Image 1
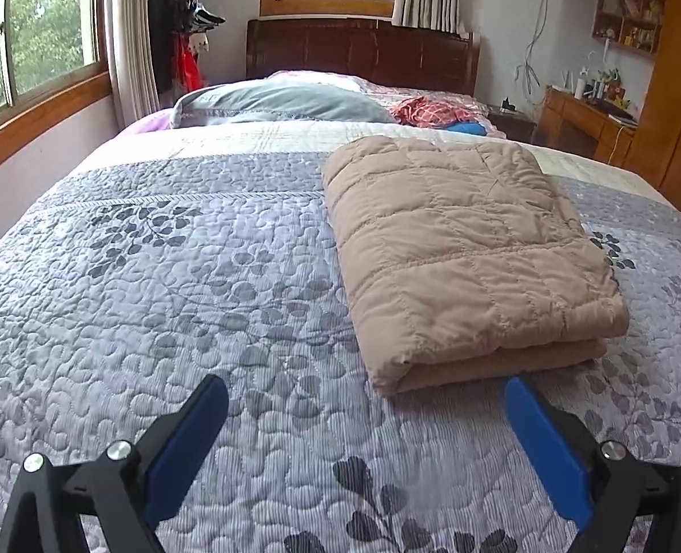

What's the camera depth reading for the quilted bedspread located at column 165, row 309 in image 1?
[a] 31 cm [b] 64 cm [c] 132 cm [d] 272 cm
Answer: a
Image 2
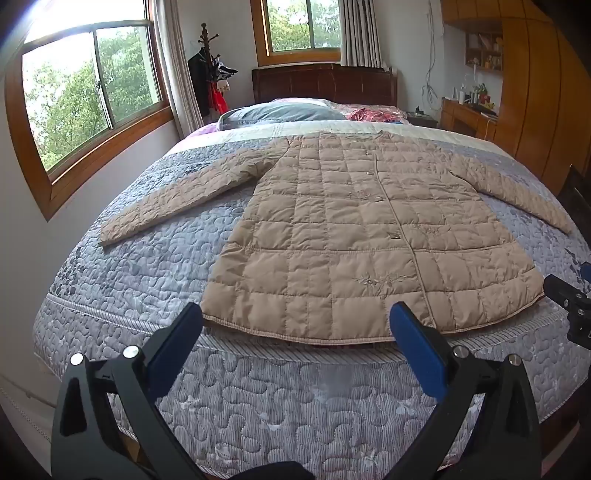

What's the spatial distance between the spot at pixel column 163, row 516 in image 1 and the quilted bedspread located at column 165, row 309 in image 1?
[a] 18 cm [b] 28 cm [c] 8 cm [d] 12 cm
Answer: b
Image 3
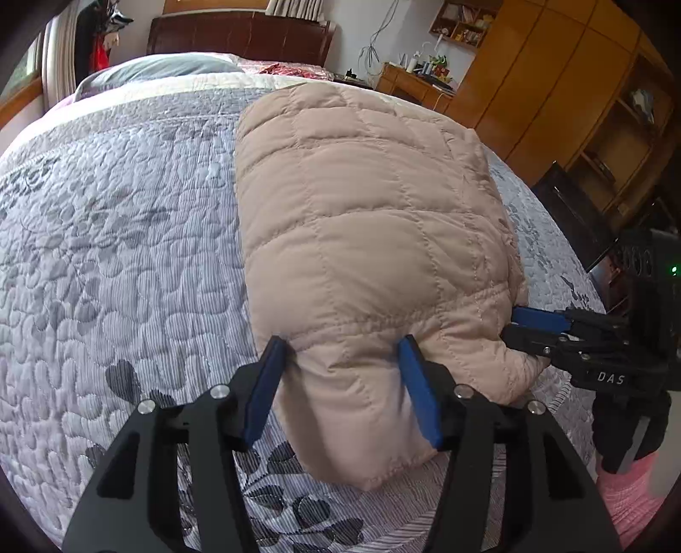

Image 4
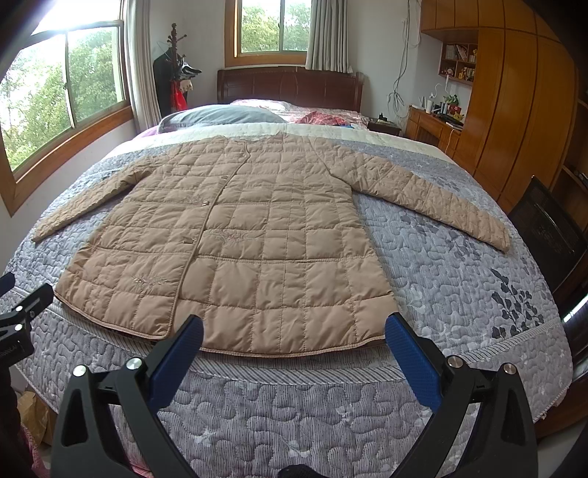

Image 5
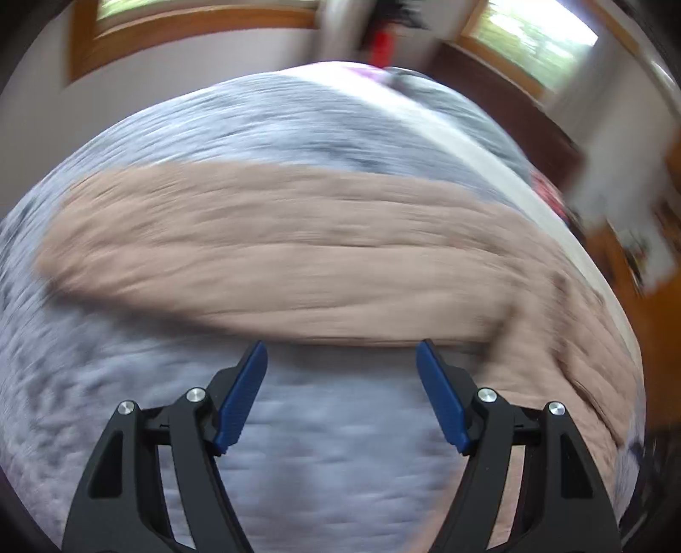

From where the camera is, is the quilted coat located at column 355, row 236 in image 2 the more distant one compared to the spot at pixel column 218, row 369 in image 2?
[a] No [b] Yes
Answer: b
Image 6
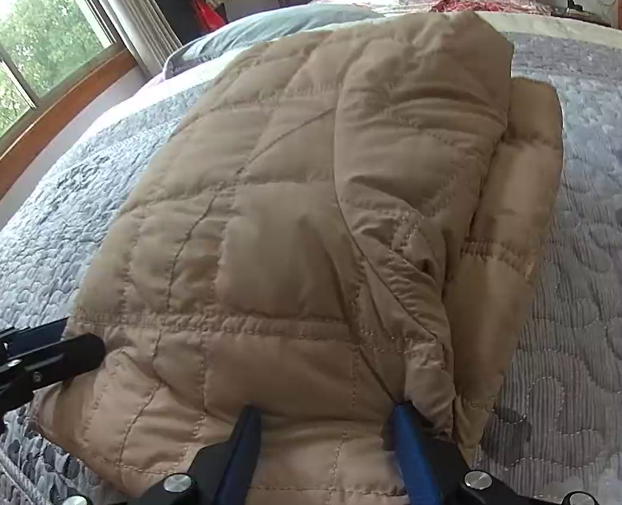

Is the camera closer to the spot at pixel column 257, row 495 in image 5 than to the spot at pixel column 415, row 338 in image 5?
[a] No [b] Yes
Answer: b
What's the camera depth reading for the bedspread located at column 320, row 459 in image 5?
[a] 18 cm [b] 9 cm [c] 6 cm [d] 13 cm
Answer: d
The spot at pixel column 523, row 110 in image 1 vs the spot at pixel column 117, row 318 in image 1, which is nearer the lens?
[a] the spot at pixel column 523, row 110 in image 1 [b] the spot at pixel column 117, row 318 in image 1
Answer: b
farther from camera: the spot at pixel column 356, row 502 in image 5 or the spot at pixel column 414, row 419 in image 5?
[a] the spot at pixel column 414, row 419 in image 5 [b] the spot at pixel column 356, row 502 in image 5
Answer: a
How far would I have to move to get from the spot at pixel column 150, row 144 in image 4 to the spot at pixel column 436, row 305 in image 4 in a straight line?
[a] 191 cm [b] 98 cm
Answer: b
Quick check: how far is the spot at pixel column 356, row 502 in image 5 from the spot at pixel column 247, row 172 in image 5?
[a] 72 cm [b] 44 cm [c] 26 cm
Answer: c
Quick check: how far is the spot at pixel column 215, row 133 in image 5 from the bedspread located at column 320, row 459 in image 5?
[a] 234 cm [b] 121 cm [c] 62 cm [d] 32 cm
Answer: d
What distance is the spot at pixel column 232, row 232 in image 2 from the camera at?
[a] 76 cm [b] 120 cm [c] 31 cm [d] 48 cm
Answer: c
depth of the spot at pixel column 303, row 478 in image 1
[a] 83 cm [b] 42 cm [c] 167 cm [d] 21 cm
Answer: d
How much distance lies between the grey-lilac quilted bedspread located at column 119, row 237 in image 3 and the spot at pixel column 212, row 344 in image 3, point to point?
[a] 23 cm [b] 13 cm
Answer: b
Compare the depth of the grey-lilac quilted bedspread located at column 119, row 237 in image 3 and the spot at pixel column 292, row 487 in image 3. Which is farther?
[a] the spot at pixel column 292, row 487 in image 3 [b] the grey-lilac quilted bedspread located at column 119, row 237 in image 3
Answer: b
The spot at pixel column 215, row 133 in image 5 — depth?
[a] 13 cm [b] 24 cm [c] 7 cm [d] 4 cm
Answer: b
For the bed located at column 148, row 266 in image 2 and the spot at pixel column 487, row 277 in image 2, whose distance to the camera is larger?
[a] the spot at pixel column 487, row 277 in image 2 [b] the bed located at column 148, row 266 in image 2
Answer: b
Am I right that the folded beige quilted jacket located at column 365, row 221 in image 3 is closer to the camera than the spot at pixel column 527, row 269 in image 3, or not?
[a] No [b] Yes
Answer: b
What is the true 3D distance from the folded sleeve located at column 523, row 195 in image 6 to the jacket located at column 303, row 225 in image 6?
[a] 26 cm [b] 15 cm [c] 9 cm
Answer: c
